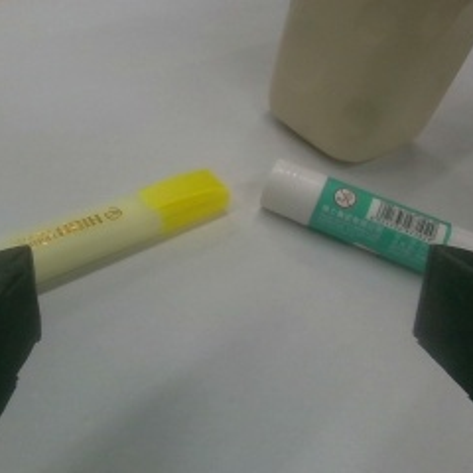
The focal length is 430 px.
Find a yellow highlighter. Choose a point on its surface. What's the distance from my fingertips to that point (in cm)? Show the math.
Where the fingertips would meet: at (221, 265), depth ~ 11.4 cm
Yellow highlighter: at (105, 225), depth ~ 18.2 cm
Ahead = object depth - fingertip depth = 18.2 - 11.4 = 6.8 cm
Right of the fingertips ~ -4.4 cm
Down from the fingertips ~ -1.2 cm
Distance = sqrt(ahead**2 + right**2 + down**2) = sqrt(6.8**2 + (-4.4)**2 + (-1.2)**2) = 8.2 cm
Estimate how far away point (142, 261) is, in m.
0.187
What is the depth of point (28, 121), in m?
0.250
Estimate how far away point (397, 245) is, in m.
0.188
